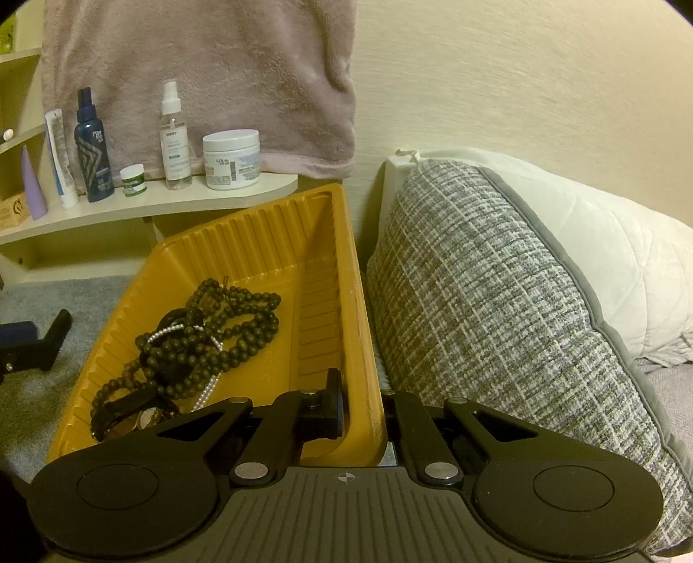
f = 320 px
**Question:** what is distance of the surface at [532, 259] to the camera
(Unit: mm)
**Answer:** 186 mm

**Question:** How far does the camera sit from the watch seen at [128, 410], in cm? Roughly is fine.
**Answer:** 14 cm

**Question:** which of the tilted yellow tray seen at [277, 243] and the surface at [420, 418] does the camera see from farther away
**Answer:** the tilted yellow tray seen at [277, 243]

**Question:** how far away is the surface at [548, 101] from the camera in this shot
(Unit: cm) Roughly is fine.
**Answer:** 36 cm

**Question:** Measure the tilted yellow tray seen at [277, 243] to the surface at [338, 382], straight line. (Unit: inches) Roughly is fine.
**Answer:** 9 in

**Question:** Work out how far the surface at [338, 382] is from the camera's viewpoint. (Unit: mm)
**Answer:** 105 mm

